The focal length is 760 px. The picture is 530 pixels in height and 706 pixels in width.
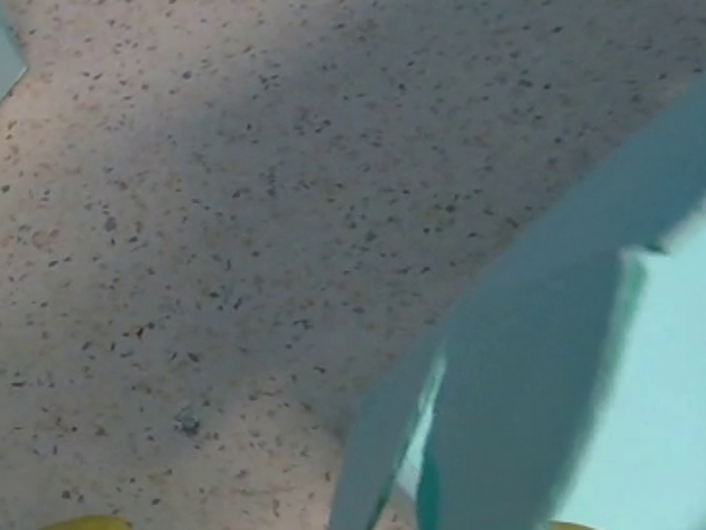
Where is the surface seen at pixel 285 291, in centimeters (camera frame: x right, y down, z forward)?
(-2.2, 0.8, 24.1)

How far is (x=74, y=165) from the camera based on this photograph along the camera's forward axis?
0.254 metres

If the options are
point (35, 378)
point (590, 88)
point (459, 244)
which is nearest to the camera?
point (35, 378)

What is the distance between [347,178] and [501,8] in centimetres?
9.4

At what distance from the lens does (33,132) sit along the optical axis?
0.844ft

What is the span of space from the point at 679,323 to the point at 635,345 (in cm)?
1.7

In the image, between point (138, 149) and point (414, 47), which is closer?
point (138, 149)

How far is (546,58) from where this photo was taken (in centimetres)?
28.1

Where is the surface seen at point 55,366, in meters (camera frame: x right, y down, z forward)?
(-0.092, 0.031, 0.227)

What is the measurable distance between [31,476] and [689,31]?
10.88 inches

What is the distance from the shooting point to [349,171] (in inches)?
10.18

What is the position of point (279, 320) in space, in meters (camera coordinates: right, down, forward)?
(-0.023, 0.017, 0.237)

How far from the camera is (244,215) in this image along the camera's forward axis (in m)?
0.250

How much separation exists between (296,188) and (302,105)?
3.3cm

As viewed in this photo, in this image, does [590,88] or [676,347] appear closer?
[676,347]

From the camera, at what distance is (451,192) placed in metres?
0.258

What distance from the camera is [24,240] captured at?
24.2 centimetres

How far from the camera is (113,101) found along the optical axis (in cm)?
26.4

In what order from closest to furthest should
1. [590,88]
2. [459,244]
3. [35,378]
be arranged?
1. [35,378]
2. [459,244]
3. [590,88]

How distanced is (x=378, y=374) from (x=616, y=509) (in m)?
0.079

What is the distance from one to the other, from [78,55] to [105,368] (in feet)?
0.389

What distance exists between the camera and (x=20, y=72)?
263 mm

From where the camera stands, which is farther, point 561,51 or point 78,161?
point 561,51
